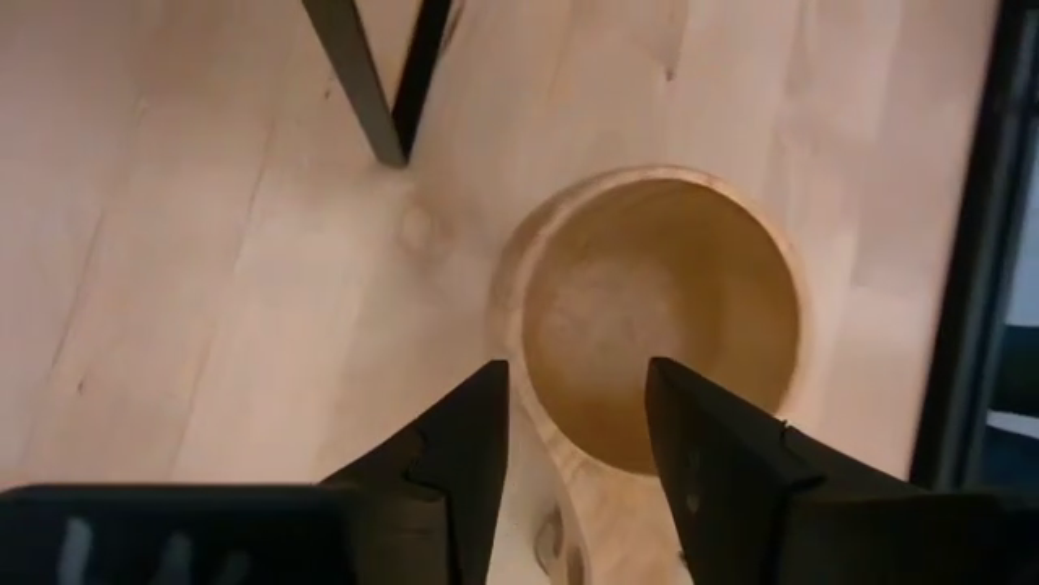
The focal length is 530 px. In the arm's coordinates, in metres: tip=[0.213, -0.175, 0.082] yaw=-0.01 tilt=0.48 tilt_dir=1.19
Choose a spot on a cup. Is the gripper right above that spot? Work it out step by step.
Cup: at (656, 309)
Where the gripper would land: (543, 381)
Gap right in the picture ≈ 0.056 m
Gap up in the picture ≈ 0.024 m
Picture right, in the arm's axes = (cos(yaw), sin(yaw)) = (cos(-0.01), sin(-0.01)) = (1.000, -0.010)
Picture up, in the arm's axes = (-sin(yaw), cos(yaw)) = (0.010, 1.000)
Move = gap right * picture right + gap up * picture up = 0.056 * (1.000, -0.010) + 0.024 * (0.010, 1.000) = (0.056, 0.023) m
Goal = tip + move = (0.213, -0.175) + (0.056, 0.023) = (0.269, -0.152) m
Length of the move = sqrt(0.056^2 + 0.023^2) = 0.061 m
Lined up (within 0.02 m)? 0.061 >= 0.02, so no
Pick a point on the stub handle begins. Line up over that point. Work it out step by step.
Stub handle begins: at (544, 439)
Where the gripper would land: (543, 381)
Gap right in the picture ≈ 0.001 m
Gap up in the picture ≈ -0.016 m
Picture right, in the arm's axes = (cos(yaw), sin(yaw)) = (cos(-0.01), sin(-0.01)) = (1.000, -0.010)
Picture up, in the arm's axes = (-sin(yaw), cos(yaw)) = (0.010, 1.000)
Move = gap right * picture right + gap up * picture up = 0.001 * (1.000, -0.010) + (-0.016) * (0.010, 1.000) = (0.001, -0.016) m
Goal = tip + move = (0.213, -0.175) + (0.001, -0.016) = (0.214, -0.191) m
Length of the move = sqrt(0.001^2 + (-0.016)^2) = 0.016 m
Lined up already (within 0.02 m)? 0.016 < 0.02, so yes
